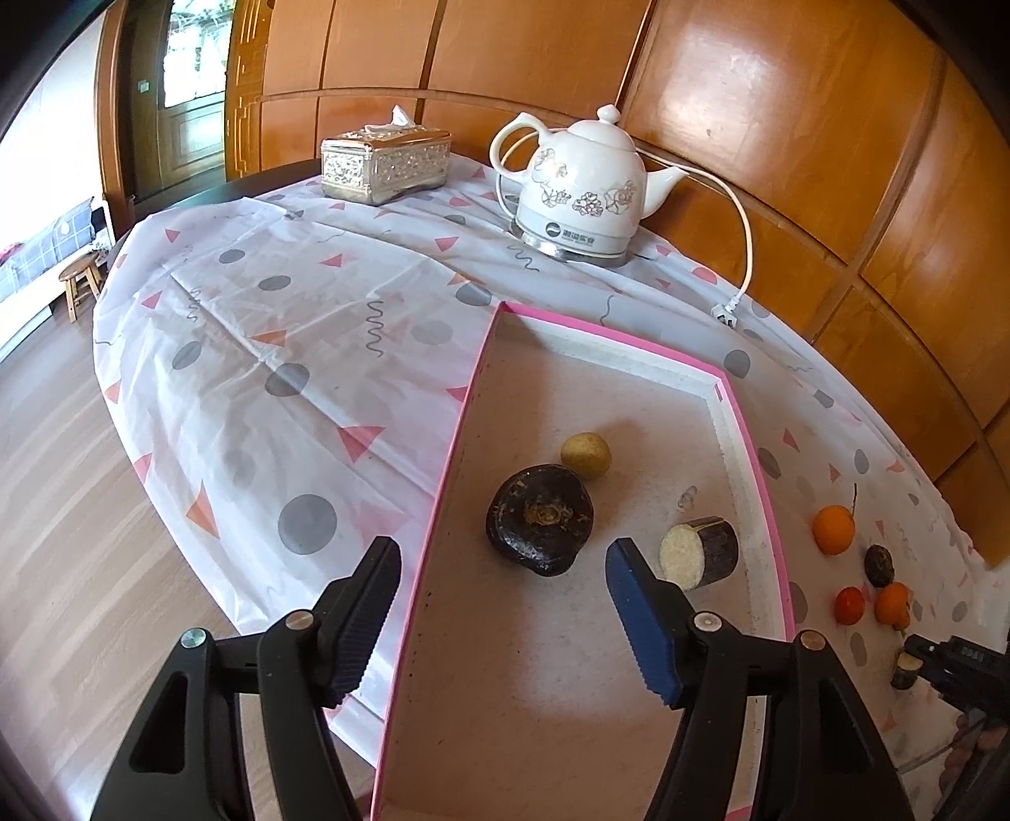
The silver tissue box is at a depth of 385 mm.
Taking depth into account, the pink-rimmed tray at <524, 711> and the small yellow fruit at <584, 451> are 129 mm apart.
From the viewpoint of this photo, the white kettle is 339 mm away.
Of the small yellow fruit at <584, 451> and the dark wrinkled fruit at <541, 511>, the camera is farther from the small yellow fruit.
